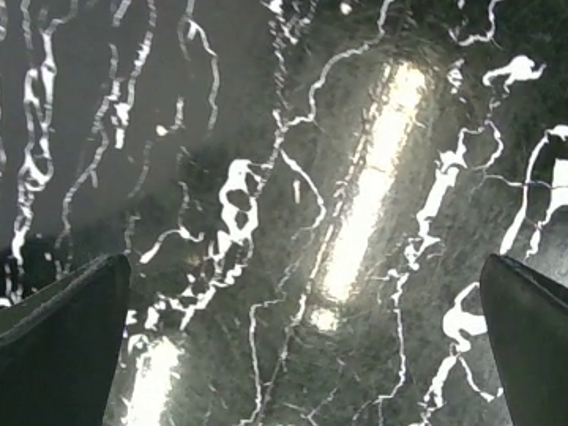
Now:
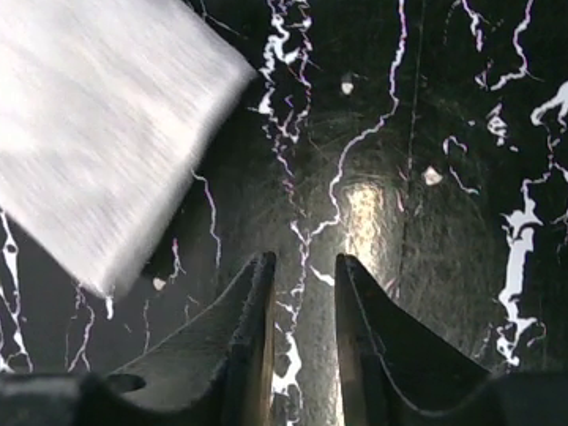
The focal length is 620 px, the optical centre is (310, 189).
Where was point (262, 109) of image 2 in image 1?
[273, 7]
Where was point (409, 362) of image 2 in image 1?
on the gripper
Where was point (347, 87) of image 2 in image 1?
[346, 8]
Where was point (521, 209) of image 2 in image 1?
[453, 150]
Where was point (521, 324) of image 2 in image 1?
[428, 240]
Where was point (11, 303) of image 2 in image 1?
[43, 114]
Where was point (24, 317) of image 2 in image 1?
[51, 128]
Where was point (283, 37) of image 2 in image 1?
out of view
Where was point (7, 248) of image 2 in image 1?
[46, 67]
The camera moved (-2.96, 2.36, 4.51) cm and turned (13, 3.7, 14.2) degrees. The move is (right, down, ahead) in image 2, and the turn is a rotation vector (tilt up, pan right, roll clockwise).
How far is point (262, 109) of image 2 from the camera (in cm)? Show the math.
Match in image 1: (273, 7)
Lens distortion: small
Corrected for the turn = (273, 7) rotated by (-13, -3.7, -14.2) degrees = (210, 169)
Parallax in y = 169 - 109 = 60 px
Pixels from centre = 169 - 189 = -20 px
Depth = (focal length × move down - pixels from centre × move ahead) / parallax = (620 × 2.36 - (-20) × 4.51) / 60 = (1463.2 - (-90.2)) / 60 = 1553.4 / 60 = 25.9 cm
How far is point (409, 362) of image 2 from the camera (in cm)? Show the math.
Match in image 1: it moves with the camera, so can't triangulate
Depth by eye ≈ 8.4 cm
